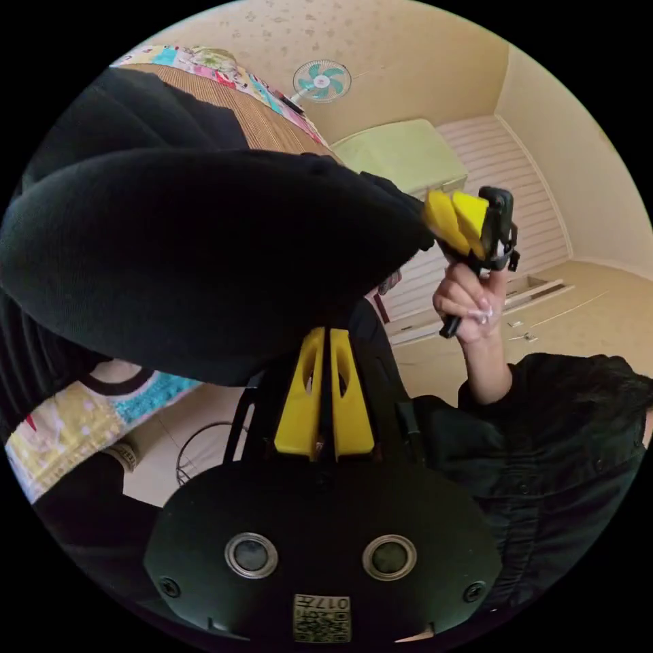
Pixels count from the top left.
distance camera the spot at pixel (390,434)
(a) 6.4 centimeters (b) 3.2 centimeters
a
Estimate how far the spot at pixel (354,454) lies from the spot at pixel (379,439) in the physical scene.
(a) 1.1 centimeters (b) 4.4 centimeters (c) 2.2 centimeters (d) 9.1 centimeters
a
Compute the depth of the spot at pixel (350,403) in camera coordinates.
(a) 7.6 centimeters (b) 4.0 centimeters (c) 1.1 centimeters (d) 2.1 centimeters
a
